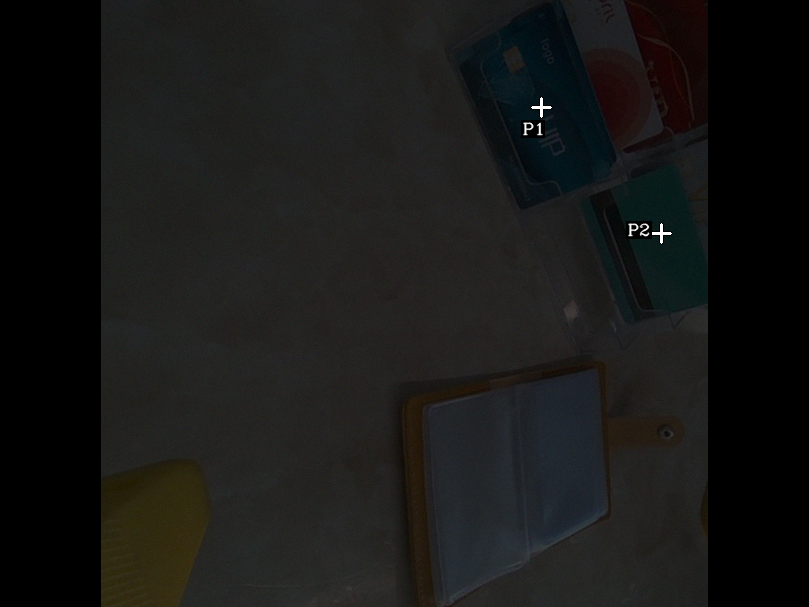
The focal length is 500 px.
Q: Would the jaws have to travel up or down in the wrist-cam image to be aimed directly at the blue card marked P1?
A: To line up on the blue card marked P1, the camera view shows the gripper should go up.
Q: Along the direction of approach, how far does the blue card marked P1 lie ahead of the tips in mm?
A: Ignoring sideways offset, the blue card marked P1 is ahead of the fingertips along the tool axis by 209 mm.
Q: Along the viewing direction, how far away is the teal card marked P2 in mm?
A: The teal card marked P2 sits 281 mm from the camera.
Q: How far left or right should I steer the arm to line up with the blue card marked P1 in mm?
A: To be in line with the blue card marked P1, the fingertips should slide 45 mm to the right.
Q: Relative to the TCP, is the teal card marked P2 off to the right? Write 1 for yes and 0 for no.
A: 1
